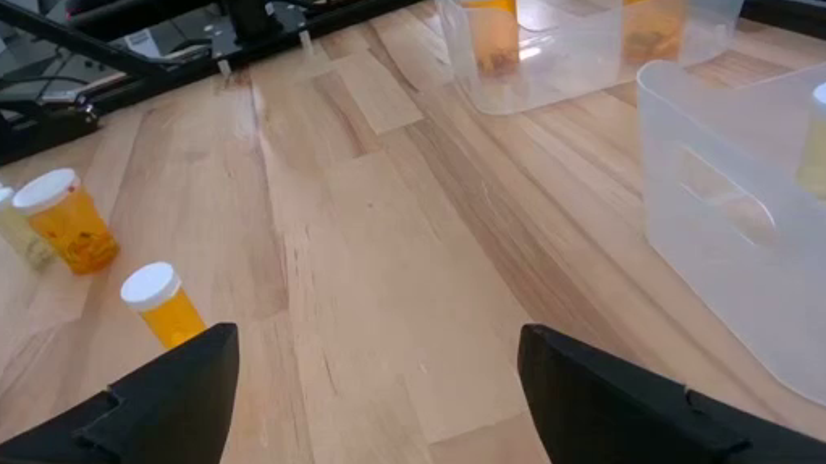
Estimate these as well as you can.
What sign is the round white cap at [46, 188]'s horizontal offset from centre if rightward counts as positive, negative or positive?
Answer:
Negative
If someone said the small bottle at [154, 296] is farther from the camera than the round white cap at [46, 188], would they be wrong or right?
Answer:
Wrong
